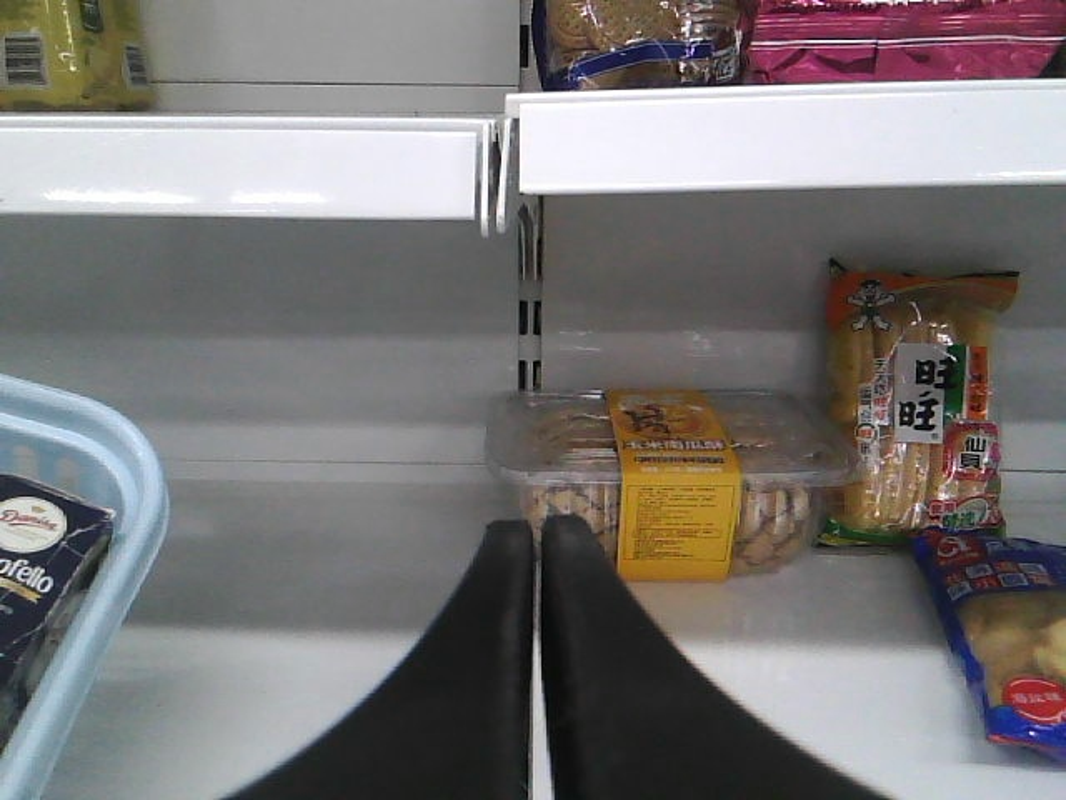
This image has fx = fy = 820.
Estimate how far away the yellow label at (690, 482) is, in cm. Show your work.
Physical size ≈ 7.2 cm
Endpoints: (621, 488), (741, 479)
Apparent size = √((741 - 621)² + (488 - 479)²) = 120 px
Depth = focal length · physical size / apparent size = 820 · 7.2 / 120 = 49.2 cm
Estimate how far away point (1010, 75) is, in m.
0.335
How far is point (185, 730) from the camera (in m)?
0.429
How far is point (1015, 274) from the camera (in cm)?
59.9
